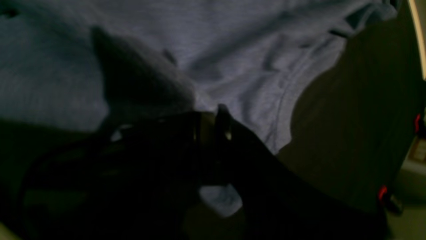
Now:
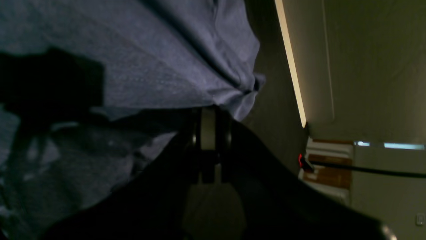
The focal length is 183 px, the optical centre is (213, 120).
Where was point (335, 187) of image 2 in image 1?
out of view
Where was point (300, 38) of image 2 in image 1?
out of view
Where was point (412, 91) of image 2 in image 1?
out of view
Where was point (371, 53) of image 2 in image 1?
out of view
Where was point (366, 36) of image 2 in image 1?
out of view
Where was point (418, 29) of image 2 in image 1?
out of view
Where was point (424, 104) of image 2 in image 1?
out of view
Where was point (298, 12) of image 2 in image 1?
out of view
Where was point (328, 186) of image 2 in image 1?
out of view
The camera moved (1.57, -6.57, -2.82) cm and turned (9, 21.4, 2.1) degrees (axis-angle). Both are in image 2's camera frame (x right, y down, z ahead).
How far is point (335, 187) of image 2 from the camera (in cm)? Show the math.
Same point in image 1: out of view, so can't triangulate
Estimated depth: about 184.1 cm
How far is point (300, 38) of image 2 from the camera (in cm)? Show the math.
Same point in image 1: out of view, so can't triangulate
Estimated depth: about 58.1 cm
